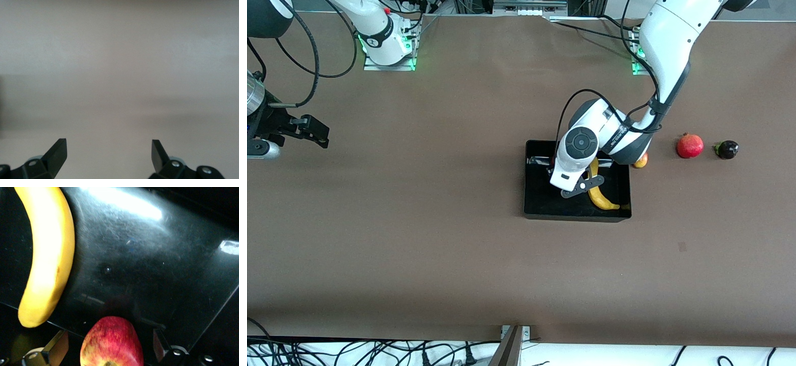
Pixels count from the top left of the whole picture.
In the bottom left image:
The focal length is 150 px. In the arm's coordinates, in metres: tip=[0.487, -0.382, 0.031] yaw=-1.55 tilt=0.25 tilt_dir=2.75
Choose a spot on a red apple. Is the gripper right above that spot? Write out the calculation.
Red apple: pixel (112, 341)
Spot straight below the gripper: (111, 332)
Offset right in the picture ≈ 0.003 m
Offset up in the picture ≈ 0.002 m
Picture right, in the arm's axes = (cos(yaw), sin(yaw)) = (cos(-1.55), sin(-1.55)) = (0.021, -1.000)
Picture up, in the arm's axes = (-sin(yaw), cos(yaw)) = (1.000, 0.021)
Move = offset right × picture right + offset up × picture up = 0.003 × (0.021, -1.000) + 0.002 × (1.000, 0.021) = (0.002, -0.003) m
Target = tip + move = (0.487, -0.382) + (0.002, -0.003) = (0.489, -0.385) m
Distance to move = √(0.002² + (-0.003)²) = 0.004 m
Lined up (within 0.02 m)? 0.004 < 0.02, so yes
